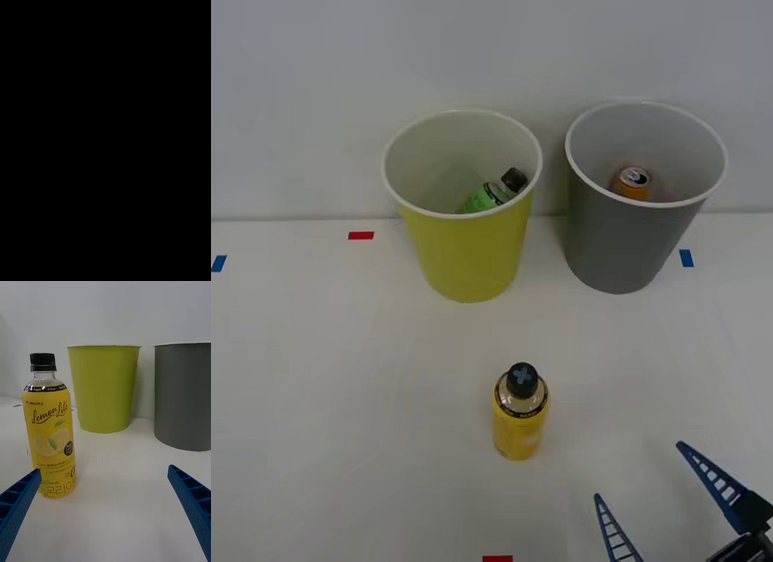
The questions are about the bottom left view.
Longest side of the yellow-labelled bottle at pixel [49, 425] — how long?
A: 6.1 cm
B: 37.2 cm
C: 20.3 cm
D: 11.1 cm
C
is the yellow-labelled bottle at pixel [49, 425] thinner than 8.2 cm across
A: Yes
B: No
A
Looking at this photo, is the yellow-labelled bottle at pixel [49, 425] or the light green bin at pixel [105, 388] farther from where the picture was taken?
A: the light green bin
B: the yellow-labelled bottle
A
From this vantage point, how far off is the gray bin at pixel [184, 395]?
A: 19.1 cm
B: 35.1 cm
B
